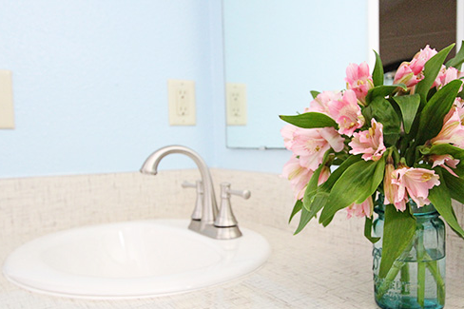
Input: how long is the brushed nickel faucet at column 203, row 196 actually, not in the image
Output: My estimate is 21.1 centimetres.
